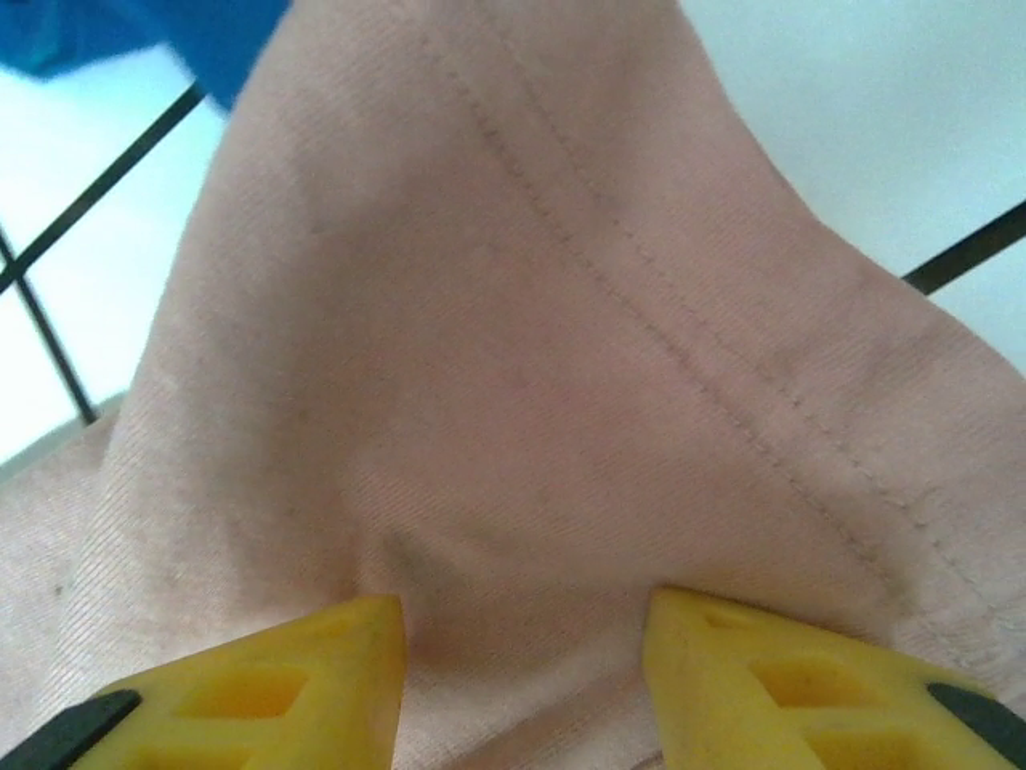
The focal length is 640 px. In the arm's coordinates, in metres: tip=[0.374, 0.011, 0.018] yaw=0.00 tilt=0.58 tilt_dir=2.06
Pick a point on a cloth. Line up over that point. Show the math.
Cloth: at (510, 353)
Where the gripper would land: (529, 622)
Gap right in the picture ≈ -0.002 m
Gap up in the picture ≈ 0.040 m
Picture right, in the arm's axes = (cos(yaw), sin(yaw)) = (cos(0.00), sin(0.00)) = (1.000, 0.000)
Picture up, in the arm's axes = (-sin(yaw), cos(yaw)) = (0.000, 1.000)
Move = gap right * picture right + gap up * picture up = -0.002 * (1.000, 0.000) + 0.040 * (0.000, 1.000) = (-0.002, 0.040) m
Goal = tip + move = (0.374, 0.011) + (-0.002, 0.040) = (0.372, 0.051) m
Distance to move = sqrt((-0.002)^2 + 0.040^2) = 0.040 m
Lined up to begin with (within 0.02 m)? 0.040 >= 0.02, so no
